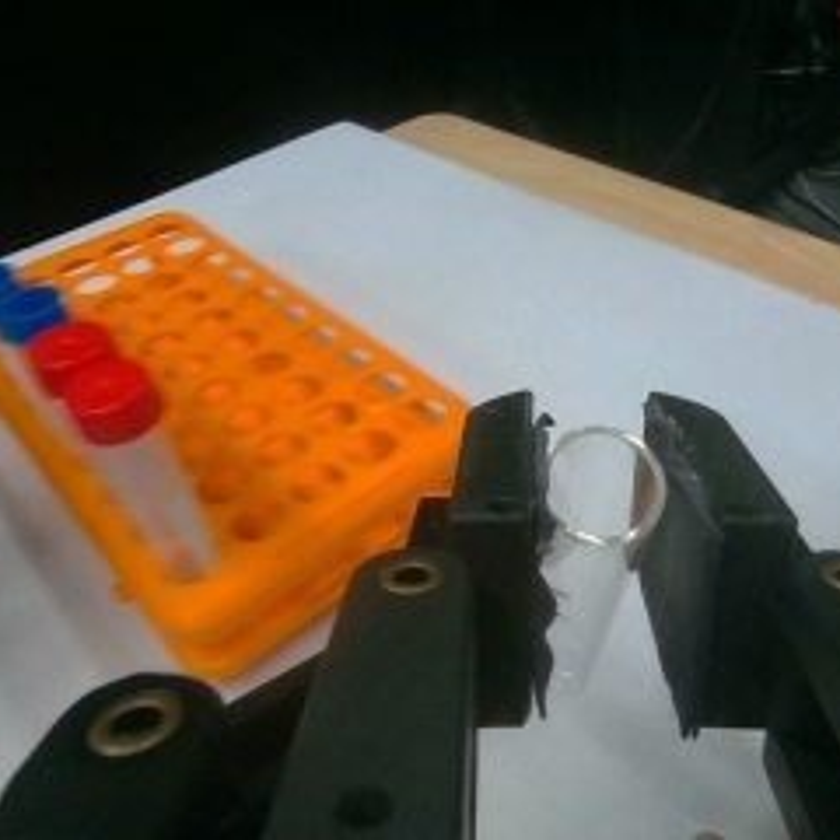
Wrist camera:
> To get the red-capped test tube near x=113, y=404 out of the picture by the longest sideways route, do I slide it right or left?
right
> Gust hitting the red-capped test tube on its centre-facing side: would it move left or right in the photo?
left
